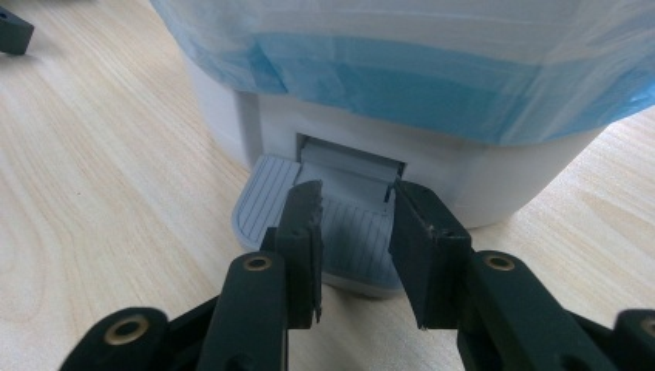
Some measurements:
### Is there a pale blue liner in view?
yes

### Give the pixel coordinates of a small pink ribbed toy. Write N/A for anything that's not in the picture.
N/A

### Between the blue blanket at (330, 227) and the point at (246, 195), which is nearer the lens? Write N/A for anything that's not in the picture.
N/A

